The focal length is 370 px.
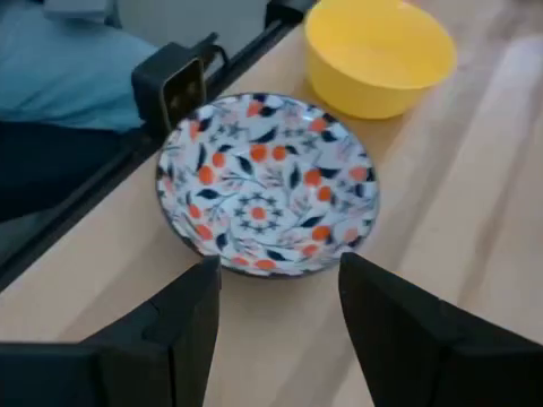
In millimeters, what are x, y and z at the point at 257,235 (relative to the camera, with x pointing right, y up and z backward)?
(-9, -20, -227)

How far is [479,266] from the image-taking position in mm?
252

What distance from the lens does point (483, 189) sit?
0.942ft

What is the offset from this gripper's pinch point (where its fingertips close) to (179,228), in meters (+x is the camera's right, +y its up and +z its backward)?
(-0.046, 0.007, -0.064)

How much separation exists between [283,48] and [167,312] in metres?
0.323

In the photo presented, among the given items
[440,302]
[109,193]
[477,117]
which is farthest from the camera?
[477,117]

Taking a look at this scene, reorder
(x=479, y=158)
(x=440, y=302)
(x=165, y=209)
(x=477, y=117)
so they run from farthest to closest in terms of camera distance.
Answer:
(x=477, y=117) > (x=479, y=158) > (x=165, y=209) > (x=440, y=302)

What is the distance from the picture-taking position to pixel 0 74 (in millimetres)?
545

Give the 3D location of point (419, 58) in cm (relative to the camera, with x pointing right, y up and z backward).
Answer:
(12.2, 12.1, -31.5)

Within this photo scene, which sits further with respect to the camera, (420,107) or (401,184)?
(420,107)

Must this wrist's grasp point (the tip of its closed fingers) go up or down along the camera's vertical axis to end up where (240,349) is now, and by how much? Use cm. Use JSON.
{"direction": "down", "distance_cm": 6.2}

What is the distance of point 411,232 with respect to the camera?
0.846 feet

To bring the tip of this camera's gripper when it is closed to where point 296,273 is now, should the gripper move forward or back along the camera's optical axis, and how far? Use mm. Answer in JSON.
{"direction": "forward", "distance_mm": 64}

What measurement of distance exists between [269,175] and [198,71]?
0.291 ft

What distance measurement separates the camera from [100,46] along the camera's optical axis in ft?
1.822

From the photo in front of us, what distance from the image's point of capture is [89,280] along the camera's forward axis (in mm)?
208

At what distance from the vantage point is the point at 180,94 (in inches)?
9.74

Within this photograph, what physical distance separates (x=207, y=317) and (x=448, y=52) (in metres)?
0.300

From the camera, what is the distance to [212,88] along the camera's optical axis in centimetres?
29.9

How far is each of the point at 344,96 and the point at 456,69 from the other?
0.145 m

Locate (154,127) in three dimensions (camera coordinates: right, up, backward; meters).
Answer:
(-0.083, 0.054, -0.254)

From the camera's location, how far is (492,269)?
252mm

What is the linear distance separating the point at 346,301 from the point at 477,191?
0.231 meters

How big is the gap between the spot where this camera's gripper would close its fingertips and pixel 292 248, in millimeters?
110

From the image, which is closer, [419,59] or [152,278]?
[152,278]

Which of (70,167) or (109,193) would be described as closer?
(109,193)

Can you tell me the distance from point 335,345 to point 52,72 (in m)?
0.583
